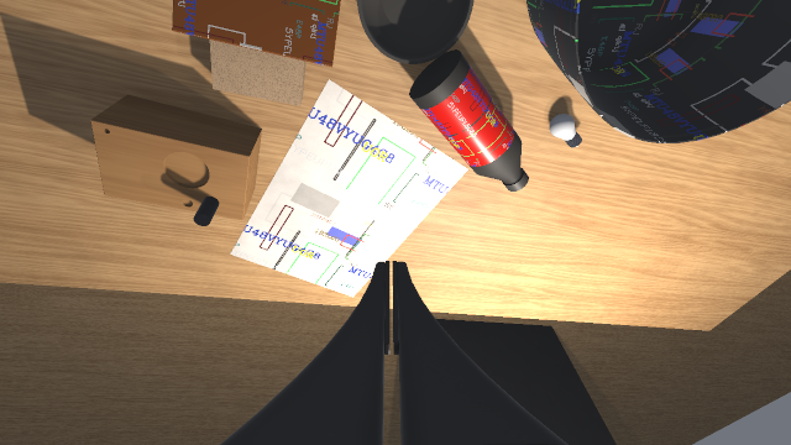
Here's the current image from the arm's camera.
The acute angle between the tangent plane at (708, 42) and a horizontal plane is 79 degrees.
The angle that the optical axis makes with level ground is 51 degrees.
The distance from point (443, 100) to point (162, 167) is 28.4 cm.
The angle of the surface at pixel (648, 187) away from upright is 90 degrees.
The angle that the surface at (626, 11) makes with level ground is 0 degrees.
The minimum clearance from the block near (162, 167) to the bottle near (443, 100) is 17.1 cm.
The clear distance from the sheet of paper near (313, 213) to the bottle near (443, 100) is 2.1 cm.
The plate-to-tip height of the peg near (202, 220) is 3.2 cm.
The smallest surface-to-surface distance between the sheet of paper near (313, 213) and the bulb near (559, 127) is 10.9 cm.
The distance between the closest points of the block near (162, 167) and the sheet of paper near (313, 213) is 1.3 cm.
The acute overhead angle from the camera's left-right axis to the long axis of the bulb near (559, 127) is 42 degrees.
